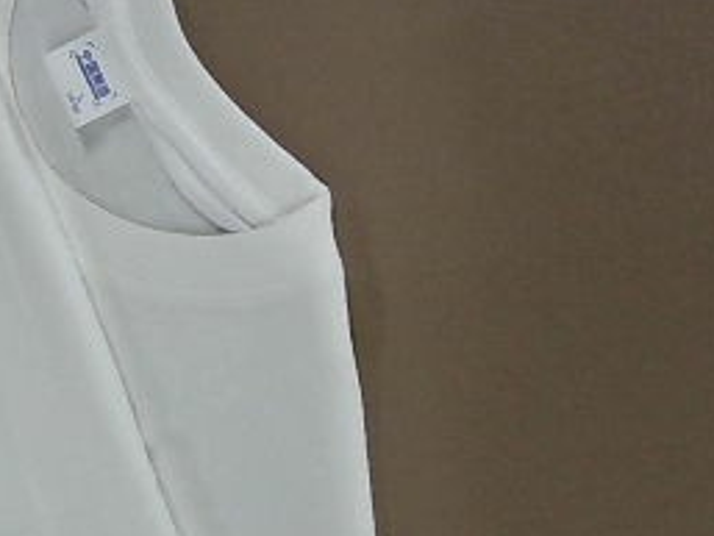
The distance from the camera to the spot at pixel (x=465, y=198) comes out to 42.9 cm.
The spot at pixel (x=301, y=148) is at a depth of 44.4 cm.
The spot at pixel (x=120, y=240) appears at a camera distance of 46.4 cm.
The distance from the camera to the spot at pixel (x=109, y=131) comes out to 46.3 cm.
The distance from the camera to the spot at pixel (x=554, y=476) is 42.8 cm.
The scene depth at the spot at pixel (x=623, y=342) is 41.8 cm.
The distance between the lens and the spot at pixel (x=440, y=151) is 43.0 cm.
